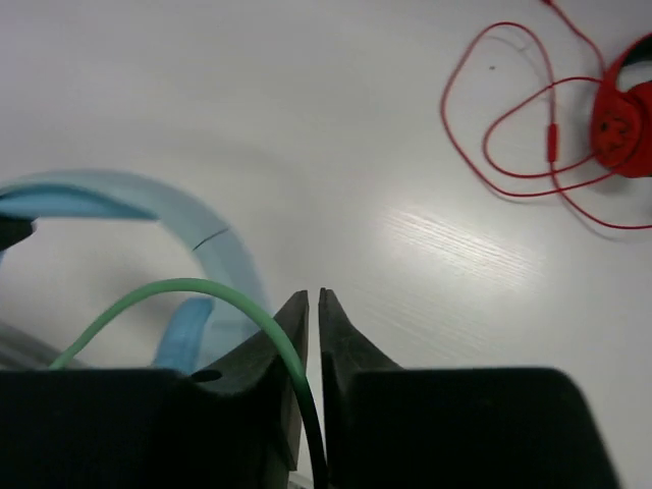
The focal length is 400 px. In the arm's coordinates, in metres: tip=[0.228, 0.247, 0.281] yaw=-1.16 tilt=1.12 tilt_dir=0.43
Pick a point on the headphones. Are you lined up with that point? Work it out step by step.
Headphones: at (207, 328)
Where the gripper would land if lowered straight down: (338, 329)
Offset right in the image ≈ -0.056 m
Offset up in the image ≈ -0.008 m
Image right, in the arm's axes = (cos(yaw), sin(yaw)) = (cos(-1.16), sin(-1.16)) = (0.399, -0.917)
Image up, in the arm's axes = (-sin(yaw), cos(yaw)) = (0.917, 0.399)
Move = offset right × image right + offset up × image up = -0.056 × (0.399, -0.917) + (-0.008) × (0.917, 0.399) = (-0.030, 0.048) m
Target = tip + move = (0.228, 0.247) + (-0.030, 0.048) = (0.198, 0.295) m
Length of the move = √((-0.030)² + 0.048²) = 0.057 m
Lined up (within 0.02 m)? 0.057 ≥ 0.02, so no
